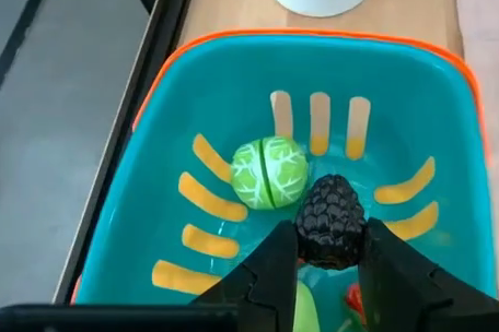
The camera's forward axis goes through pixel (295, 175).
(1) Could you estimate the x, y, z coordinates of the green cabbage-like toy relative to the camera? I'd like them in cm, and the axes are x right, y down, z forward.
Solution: -1.7, -0.6, 22.0
